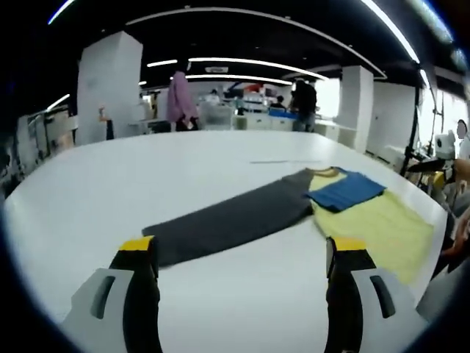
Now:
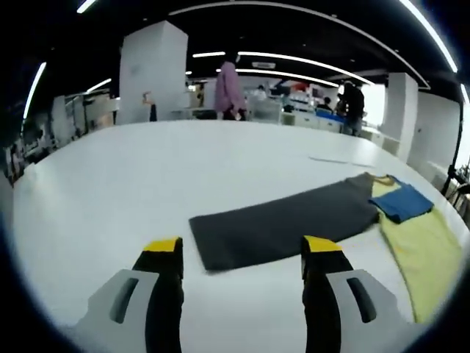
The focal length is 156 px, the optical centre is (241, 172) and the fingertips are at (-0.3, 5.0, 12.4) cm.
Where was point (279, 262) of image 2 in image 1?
[211, 257]
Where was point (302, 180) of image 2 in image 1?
[245, 182]
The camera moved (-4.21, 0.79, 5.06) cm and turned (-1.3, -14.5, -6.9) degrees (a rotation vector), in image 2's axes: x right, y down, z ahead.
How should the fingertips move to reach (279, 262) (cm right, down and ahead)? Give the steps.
In image 1: (211, 257)
Lens distortion: too large to triangulate
Depth by eye ≈ 14.8 cm
Right of the camera ≈ 4.2 cm
Down from the camera ≈ 9.9 cm
From the fingertips = (right, down, depth) − fingertips = (4.2, 9.9, 14.8) − (-0.3, 5.0, 12.4) = (4.5, 4.9, 2.4) cm
Between the fingers? no
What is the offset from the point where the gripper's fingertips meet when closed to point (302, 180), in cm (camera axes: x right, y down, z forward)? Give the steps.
In image 1: (245, 182)
Lens distortion: too large to triangulate
Depth by eye ≈ 31.5 cm
Right of the camera ≈ 12.9 cm
Down from the camera ≈ 1.8 cm
From the fingertips = (right, down, depth) − fingertips = (12.9, 1.8, 31.5) − (-0.3, 5.0, 12.4) = (13.2, -3.2, 19.1) cm
Between the fingers? no
